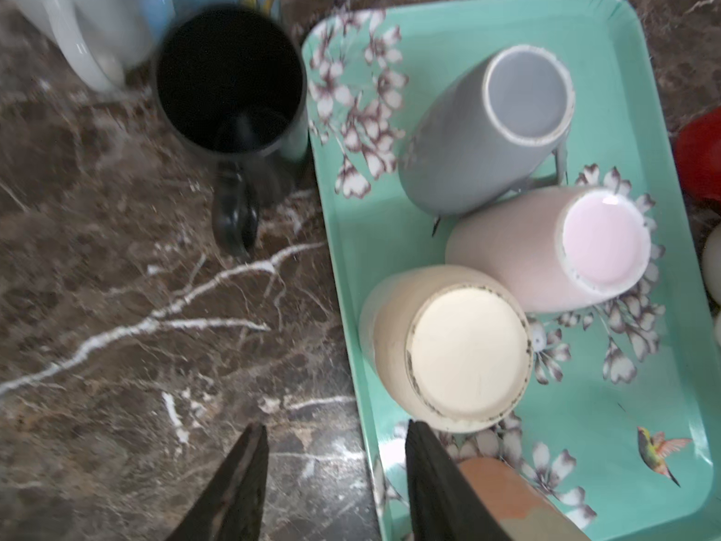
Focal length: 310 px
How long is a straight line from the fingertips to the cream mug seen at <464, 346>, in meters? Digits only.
0.092
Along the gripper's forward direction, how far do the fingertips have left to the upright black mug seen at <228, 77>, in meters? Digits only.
0.184
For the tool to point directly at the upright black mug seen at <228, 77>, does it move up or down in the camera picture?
up
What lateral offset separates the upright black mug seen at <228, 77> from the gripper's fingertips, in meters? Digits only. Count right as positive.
-0.075
